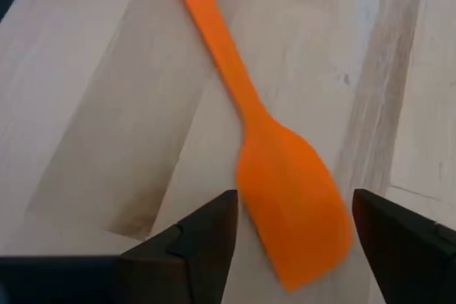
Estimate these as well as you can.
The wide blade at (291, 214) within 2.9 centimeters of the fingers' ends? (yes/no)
yes
